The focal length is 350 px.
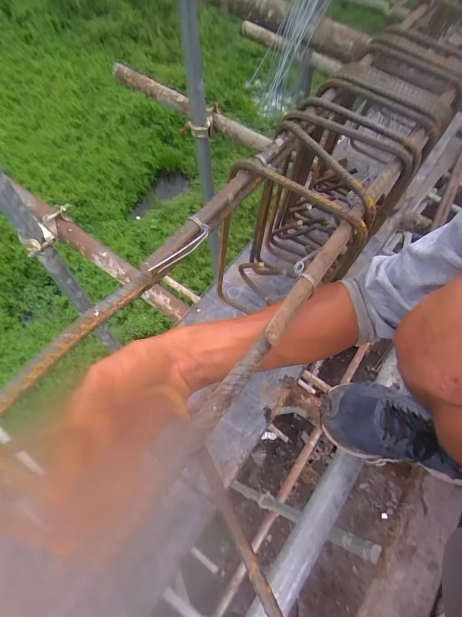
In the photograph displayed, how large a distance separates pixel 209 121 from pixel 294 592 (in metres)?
1.134

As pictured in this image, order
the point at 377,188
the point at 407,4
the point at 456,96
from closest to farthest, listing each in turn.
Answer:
1. the point at 377,188
2. the point at 456,96
3. the point at 407,4

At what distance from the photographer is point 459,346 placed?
21.2 cm

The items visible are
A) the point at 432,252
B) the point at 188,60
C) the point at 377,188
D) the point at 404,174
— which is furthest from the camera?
the point at 188,60

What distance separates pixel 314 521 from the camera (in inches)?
21.13

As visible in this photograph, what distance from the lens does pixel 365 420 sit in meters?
0.542

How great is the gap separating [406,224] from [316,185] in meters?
0.334

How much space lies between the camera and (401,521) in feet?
1.811

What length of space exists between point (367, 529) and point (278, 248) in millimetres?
1021

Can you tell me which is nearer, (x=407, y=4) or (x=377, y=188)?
(x=377, y=188)

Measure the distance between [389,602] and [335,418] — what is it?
0.904ft

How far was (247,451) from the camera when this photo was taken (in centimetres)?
57.7

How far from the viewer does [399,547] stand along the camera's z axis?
53.7cm

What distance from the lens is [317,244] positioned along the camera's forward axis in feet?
2.367

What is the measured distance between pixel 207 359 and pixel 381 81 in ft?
1.429

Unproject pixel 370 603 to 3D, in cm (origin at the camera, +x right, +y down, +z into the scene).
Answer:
(20.8, 43.9, 51.4)

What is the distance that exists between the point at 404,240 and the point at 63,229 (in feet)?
2.856

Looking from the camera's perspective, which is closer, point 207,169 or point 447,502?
point 447,502

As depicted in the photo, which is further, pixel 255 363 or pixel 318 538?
pixel 318 538

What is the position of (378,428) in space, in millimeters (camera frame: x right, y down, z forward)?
(227, 185, 533)

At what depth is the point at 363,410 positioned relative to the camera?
550mm

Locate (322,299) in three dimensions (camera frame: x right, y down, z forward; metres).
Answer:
(0.102, -0.010, 0.387)

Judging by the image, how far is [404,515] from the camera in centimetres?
55.6
